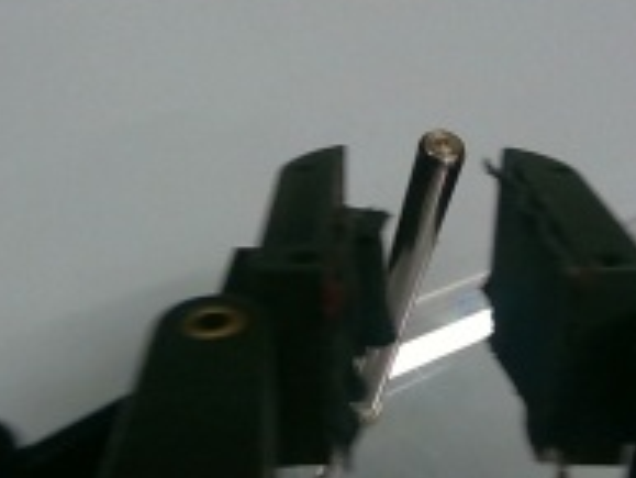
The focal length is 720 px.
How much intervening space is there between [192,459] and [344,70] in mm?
161

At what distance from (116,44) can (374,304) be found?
143mm

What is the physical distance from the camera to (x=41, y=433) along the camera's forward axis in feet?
0.426

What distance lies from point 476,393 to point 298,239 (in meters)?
0.078

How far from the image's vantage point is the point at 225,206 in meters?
0.169

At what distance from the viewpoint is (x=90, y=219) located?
6.38 inches

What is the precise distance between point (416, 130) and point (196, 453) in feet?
0.480

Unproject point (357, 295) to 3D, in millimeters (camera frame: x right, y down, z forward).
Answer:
(5, 7, 86)

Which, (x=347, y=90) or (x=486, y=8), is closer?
(x=347, y=90)

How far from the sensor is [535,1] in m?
0.237

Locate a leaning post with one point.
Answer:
(416,225)

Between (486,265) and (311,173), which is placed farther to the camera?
(486,265)

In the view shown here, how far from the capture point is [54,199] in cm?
16.4

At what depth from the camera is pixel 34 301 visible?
0.148 metres

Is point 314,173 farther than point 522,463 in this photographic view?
No

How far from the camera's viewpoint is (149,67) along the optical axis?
195mm

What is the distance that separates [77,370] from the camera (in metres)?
0.141

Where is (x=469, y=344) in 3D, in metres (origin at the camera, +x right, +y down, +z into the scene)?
(0.032, 0.022, 0.152)
